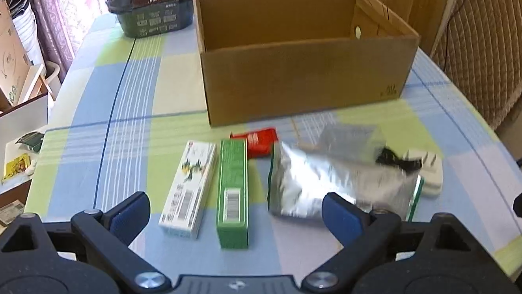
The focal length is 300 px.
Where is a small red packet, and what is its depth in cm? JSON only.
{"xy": [260, 141], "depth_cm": 38.9}
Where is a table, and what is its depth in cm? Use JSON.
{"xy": [105, 94], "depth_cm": 49.5}
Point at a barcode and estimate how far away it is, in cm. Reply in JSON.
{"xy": [184, 206], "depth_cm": 31.3}
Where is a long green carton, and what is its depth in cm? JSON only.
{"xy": [233, 192], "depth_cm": 29.1}
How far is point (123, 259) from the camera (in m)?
0.07
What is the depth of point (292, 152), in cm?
33.2
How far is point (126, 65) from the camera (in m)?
0.56
